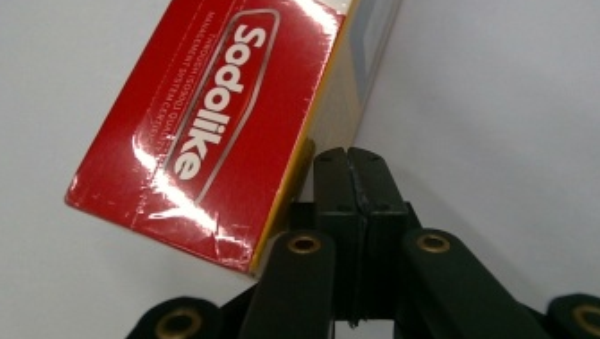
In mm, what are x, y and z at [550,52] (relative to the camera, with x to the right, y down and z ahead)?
(96, -44, 143)

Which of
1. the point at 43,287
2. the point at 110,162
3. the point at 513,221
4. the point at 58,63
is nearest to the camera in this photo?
the point at 110,162

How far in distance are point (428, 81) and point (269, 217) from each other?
0.322ft

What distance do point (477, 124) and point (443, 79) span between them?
0.85 inches

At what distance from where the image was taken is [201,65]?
0.102 m

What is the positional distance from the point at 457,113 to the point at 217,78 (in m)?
0.090

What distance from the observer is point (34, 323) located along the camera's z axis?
0.484 feet

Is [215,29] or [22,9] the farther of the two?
[22,9]

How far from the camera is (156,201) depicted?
0.096 m

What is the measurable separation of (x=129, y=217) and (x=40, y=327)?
0.283 feet

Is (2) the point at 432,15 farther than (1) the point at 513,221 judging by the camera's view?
Yes

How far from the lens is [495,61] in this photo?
0.477 feet

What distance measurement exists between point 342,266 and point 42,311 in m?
0.130

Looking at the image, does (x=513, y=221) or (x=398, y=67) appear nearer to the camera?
(x=513, y=221)

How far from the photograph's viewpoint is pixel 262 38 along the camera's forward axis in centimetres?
8.2

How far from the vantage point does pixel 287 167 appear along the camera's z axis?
85 millimetres

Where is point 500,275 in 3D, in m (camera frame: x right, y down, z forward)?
(0.065, 0.034, 0.126)

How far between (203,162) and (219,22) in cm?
3.3

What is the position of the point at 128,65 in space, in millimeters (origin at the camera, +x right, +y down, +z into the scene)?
(-77, -47, 175)

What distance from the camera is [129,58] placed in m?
0.176

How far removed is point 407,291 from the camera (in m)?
0.070

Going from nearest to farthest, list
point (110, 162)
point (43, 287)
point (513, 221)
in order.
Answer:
point (110, 162) → point (513, 221) → point (43, 287)

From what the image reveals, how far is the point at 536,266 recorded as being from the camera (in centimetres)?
12.4
